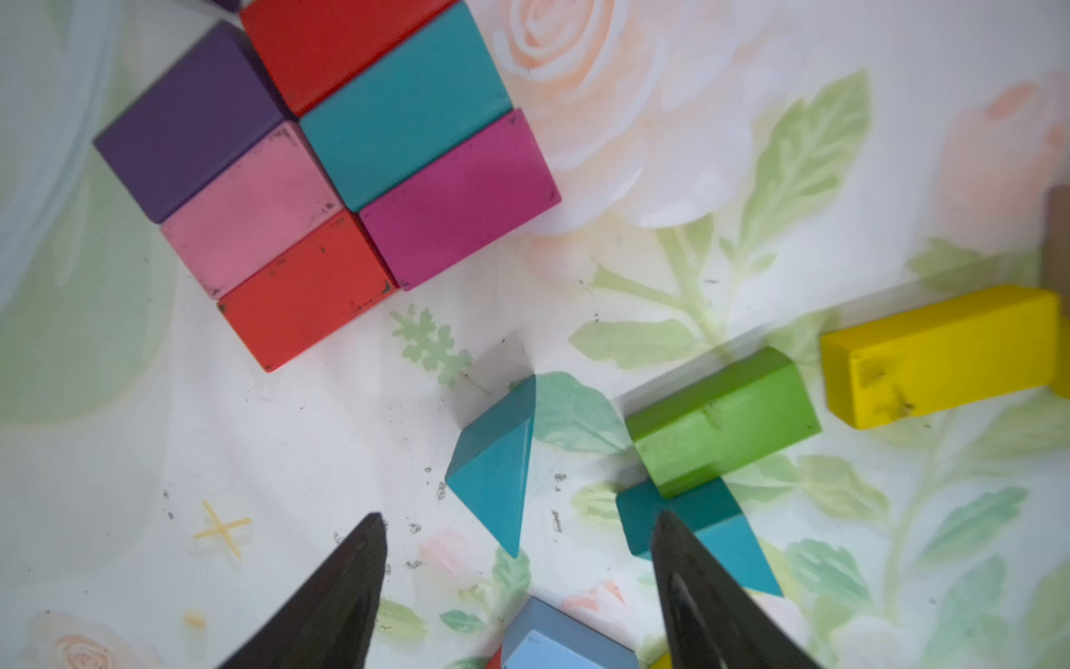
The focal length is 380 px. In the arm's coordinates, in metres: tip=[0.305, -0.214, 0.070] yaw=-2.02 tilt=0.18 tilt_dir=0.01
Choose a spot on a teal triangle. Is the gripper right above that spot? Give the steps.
Teal triangle: pixel (498, 468)
Spot straight below the gripper: (531, 456)
Error right in the picture ≈ -0.011 m
Error up in the picture ≈ -0.004 m
Picture right, in the arm's axes = (cos(yaw), sin(yaw)) = (cos(-2.02), sin(-2.02)) = (-0.434, -0.901)
Picture up, in the arm's axes = (-sin(yaw), cos(yaw)) = (0.901, -0.434)
Move = error right × picture right + error up × picture up = -0.011 × (-0.434, -0.901) + (-0.004) × (0.901, -0.434) = (0.001, 0.012) m
Goal = tip + move = (0.305, -0.214) + (0.001, 0.012) = (0.306, -0.202) m
Distance to move = √(0.001² + 0.012²) = 0.012 m
Lined up (within 0.02 m)? 0.012 < 0.02, so yes
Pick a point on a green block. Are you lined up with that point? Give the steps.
Green block: pixel (724, 422)
Spot straight below the gripper: (531, 456)
Error right in the picture ≈ 0.067 m
Error up in the picture ≈ 0.006 m
Picture right, in the arm's axes = (cos(yaw), sin(yaw)) = (cos(-2.02), sin(-2.02)) = (-0.434, -0.901)
Picture up, in the arm's axes = (-sin(yaw), cos(yaw)) = (0.901, -0.434)
Move = error right × picture right + error up × picture up = 0.067 × (-0.434, -0.901) + 0.006 × (0.901, -0.434) = (-0.024, -0.063) m
Goal = tip + move = (0.305, -0.214) + (-0.024, -0.063) = (0.281, -0.277) m
Distance to move = √((-0.024)² + (-0.063)²) = 0.067 m
Lined up (within 0.02 m)? 0.067 ≥ 0.02, so no
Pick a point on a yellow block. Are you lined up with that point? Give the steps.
Yellow block: pixel (944, 353)
Spot straight below the gripper: (531, 456)
Error right in the picture ≈ 0.132 m
Error up in the picture ≈ 0.032 m
Picture right, in the arm's axes = (cos(yaw), sin(yaw)) = (cos(-2.02), sin(-2.02)) = (-0.434, -0.901)
Picture up, in the arm's axes = (-sin(yaw), cos(yaw)) = (0.901, -0.434)
Move = error right × picture right + error up × picture up = 0.132 × (-0.434, -0.901) + 0.032 × (0.901, -0.434) = (-0.028, -0.133) m
Goal = tip + move = (0.305, -0.214) + (-0.028, -0.133) = (0.277, -0.347) m
Distance to move = √((-0.028)² + (-0.133)²) = 0.136 m
Lined up (within 0.02 m)? 0.136 ≥ 0.02, so no
